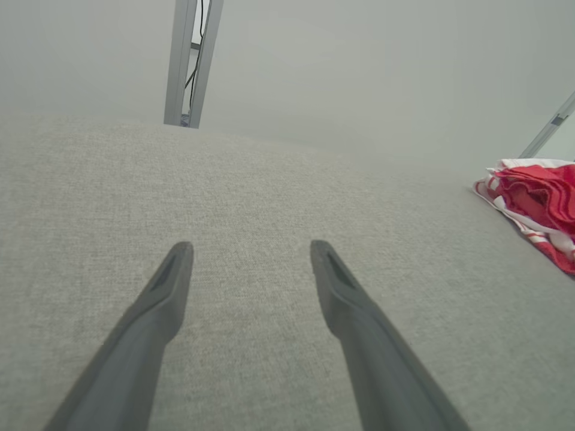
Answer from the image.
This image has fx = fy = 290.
**Question:** Could you check which is nearer to the camera, the metal post @ [179, 61] or the spot at [218, 213]?
**Answer:** The spot at [218, 213] is closest.

**Question:** Which is nearer to us in this shot, the spot at [170, 296] or the garment @ [556, 216]?
**Answer:** Pretty sure it's the spot at [170, 296].

**Question:** Verify: the spot at [525, 17] has smaller depth from the camera than the spot at [202, 281]. Write 1 for yes and 0 for no.
**Answer:** 0

